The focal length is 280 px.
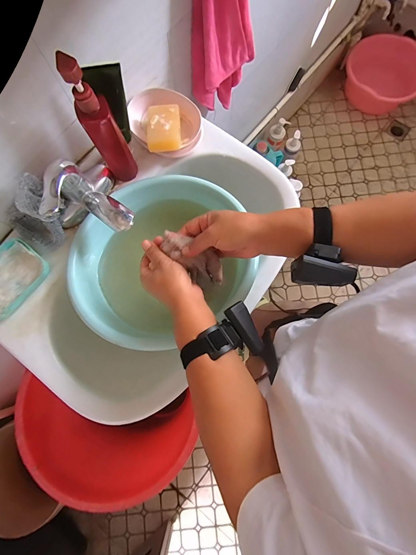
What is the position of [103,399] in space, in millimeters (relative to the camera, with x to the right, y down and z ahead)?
(-173, 202, 463)

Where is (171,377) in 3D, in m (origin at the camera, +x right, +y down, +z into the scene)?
(-0.065, 0.177, 0.491)

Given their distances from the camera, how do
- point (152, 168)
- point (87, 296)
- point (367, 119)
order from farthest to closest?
point (367, 119), point (152, 168), point (87, 296)

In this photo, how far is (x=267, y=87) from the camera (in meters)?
1.260

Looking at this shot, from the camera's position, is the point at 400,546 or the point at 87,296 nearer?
the point at 400,546

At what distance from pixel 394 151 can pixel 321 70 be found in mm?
576

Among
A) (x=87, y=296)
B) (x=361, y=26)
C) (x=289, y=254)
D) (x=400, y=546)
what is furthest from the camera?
(x=361, y=26)

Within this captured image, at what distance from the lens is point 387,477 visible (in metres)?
0.159

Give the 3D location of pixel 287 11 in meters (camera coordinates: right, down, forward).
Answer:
(0.292, -0.973, 1.019)

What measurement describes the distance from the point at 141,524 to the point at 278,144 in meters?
1.713

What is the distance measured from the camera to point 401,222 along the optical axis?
0.304 meters

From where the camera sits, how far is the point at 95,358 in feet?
1.610

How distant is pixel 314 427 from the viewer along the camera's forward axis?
0.215 meters

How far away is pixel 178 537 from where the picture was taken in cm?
109.1

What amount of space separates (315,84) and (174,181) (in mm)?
1415

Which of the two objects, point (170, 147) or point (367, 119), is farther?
point (367, 119)

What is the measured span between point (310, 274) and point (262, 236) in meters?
0.077

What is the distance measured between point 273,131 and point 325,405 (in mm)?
1314

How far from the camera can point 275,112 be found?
119.1 cm

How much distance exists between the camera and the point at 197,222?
406 mm

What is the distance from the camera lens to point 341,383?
231mm

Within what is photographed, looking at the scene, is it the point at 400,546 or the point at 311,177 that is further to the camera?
the point at 311,177

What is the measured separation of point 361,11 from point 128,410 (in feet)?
6.189
